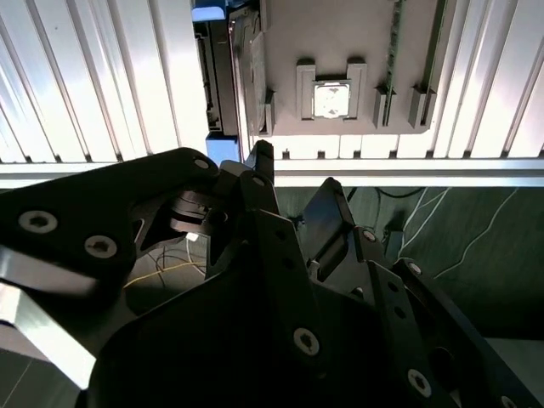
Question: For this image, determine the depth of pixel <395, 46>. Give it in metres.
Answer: 0.291 metres

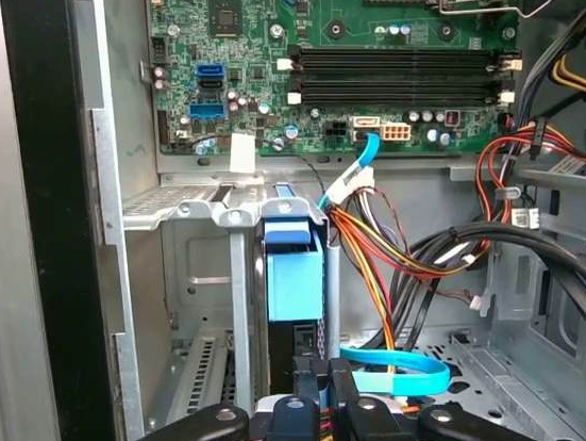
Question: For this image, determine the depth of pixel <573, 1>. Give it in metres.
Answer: 0.263 metres

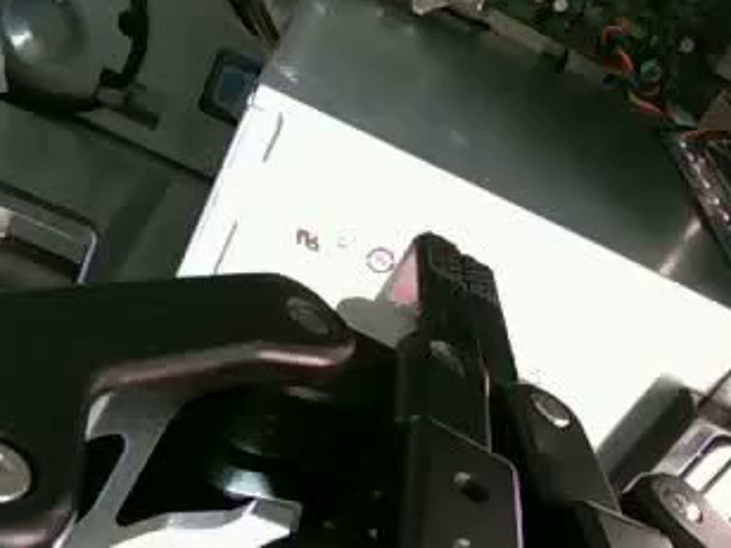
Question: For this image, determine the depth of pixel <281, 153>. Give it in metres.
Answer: 0.205 metres

